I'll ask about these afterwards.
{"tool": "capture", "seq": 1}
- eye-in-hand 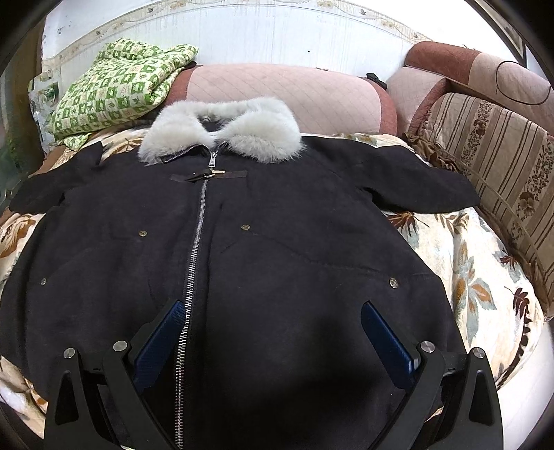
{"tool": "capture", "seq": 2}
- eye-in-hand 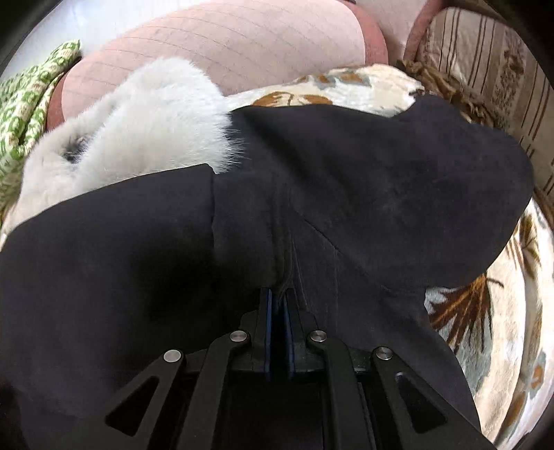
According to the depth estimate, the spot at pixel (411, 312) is 4.1 inches from the camera.
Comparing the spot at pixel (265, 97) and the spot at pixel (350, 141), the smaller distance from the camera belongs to the spot at pixel (350, 141).
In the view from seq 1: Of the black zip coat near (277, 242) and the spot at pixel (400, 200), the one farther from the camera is the spot at pixel (400, 200).
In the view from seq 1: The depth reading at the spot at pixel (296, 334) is 5.1 inches.
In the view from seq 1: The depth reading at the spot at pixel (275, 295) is 6.0 inches.
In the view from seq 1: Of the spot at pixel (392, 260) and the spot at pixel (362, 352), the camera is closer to the spot at pixel (362, 352).
